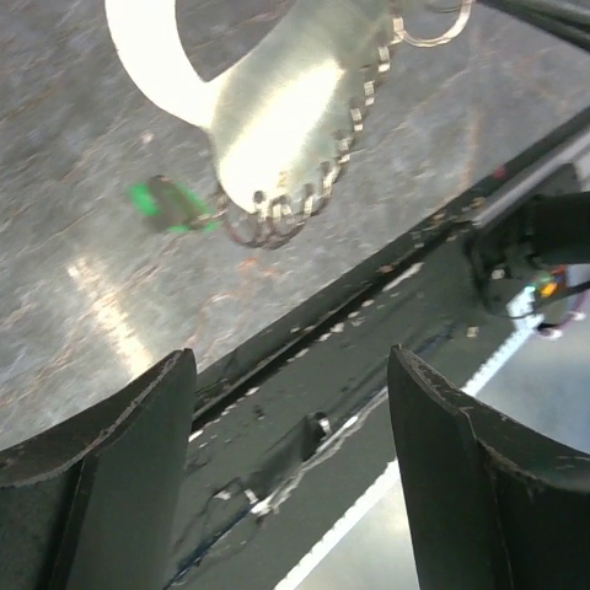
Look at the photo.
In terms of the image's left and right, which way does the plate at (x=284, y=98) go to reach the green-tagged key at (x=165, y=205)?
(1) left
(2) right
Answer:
(1) left
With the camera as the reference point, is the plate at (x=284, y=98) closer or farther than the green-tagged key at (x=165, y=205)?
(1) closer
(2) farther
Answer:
(1) closer
